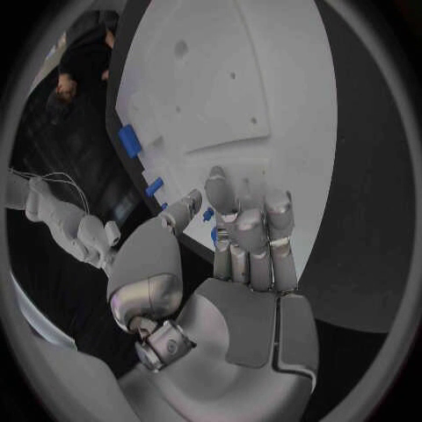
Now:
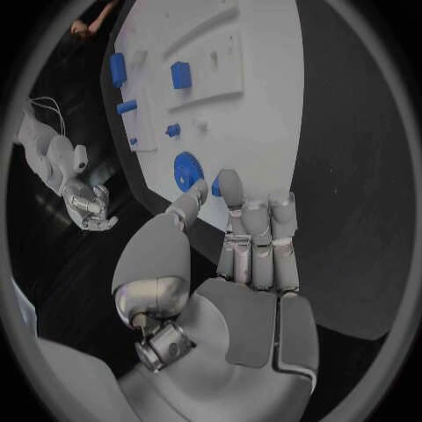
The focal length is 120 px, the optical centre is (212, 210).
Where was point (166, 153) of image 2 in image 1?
[200, 220]
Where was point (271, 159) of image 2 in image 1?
[294, 246]
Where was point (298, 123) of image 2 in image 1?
[316, 231]
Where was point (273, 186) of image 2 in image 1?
[296, 259]
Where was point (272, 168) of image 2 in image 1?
[295, 250]
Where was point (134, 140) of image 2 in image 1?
[165, 205]
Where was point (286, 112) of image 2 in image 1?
[308, 224]
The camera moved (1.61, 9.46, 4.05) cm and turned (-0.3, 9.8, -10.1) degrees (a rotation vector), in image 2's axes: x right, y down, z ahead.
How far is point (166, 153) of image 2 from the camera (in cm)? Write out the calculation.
Same point in image 1: (200, 220)
Lens distortion: too large to triangulate
Depth by eye ≈ 20.8 cm
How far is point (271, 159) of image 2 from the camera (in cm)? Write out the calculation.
Same point in image 1: (294, 246)
Lens distortion: too large to triangulate
Depth by eye ≈ 10.8 cm
